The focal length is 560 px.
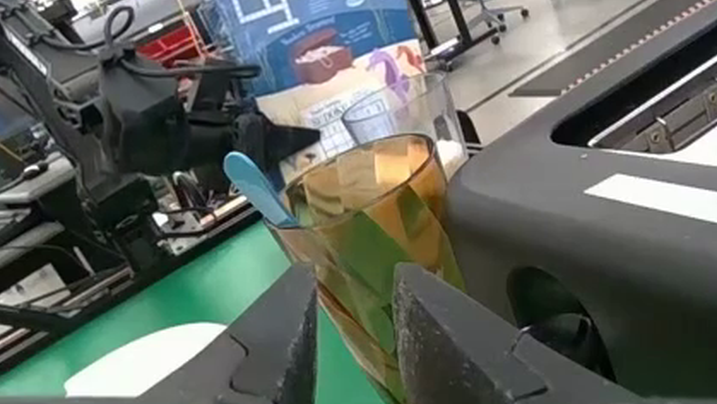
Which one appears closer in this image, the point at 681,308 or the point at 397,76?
the point at 681,308

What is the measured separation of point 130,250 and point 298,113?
0.379 m

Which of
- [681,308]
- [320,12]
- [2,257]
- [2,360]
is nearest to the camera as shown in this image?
[681,308]

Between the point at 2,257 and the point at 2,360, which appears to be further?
the point at 2,257

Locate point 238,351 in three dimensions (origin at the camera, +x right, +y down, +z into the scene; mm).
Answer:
(-15, 18, 67)

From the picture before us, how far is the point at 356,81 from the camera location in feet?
1.731

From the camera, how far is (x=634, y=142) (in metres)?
0.214

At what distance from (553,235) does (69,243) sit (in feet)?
4.298

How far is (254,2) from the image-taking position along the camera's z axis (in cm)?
49.8

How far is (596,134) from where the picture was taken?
20.8cm

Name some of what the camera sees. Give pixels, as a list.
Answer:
- green glass [375, 249]

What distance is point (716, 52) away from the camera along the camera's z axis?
0.244 metres

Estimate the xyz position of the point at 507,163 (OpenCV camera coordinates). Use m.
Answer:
(0.047, -0.012, 0.183)

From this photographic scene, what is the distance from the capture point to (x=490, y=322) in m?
0.080

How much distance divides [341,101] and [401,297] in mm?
445

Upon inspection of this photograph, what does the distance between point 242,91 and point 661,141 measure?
39.9cm

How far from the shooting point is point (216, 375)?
2.41 inches

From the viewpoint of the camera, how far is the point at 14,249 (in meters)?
1.224
